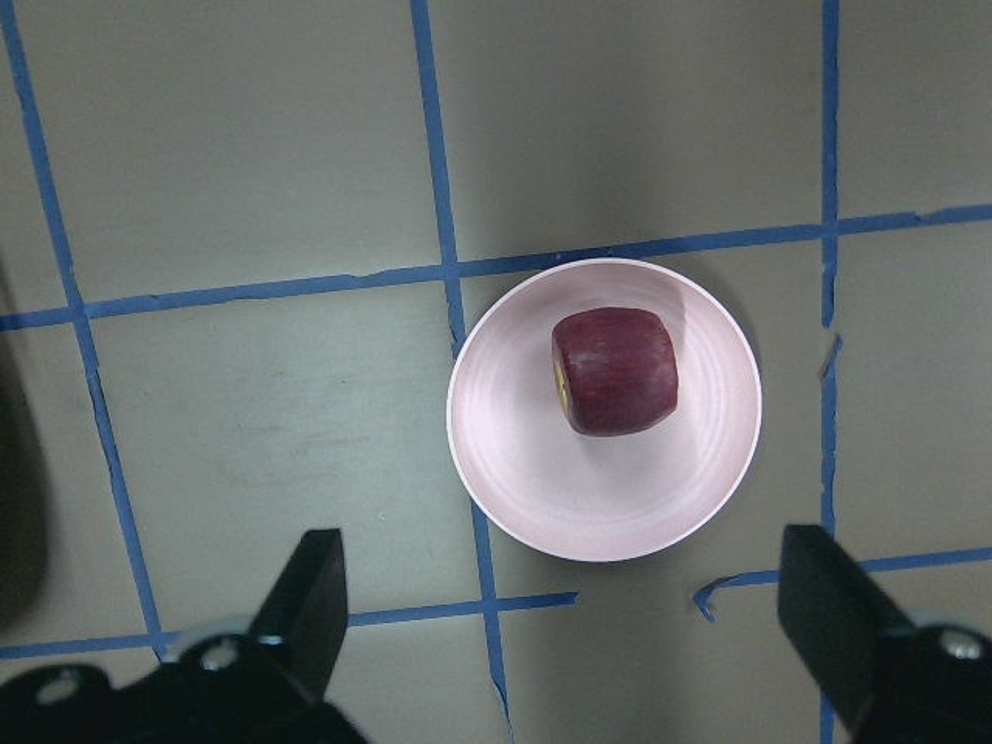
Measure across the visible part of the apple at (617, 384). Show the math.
Physical span ≈ 7.2 cm
Endpoints: (606, 308), (624, 432)
Span in pixels = √((624 - 606)² + (432 - 308)²) = 125 px
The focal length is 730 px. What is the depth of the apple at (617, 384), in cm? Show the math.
Distance from the camera = focal length × physical span / span in pixels = 730 × 7.2 / 125 = 42.0 cm
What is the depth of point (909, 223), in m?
0.459
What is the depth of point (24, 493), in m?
0.492
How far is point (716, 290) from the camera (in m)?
0.468
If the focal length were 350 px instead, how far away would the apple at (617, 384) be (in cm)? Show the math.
Distance from the camera = focal length × physical span / span in pixels = 350 × 7.2 / 125 = 20.2 cm
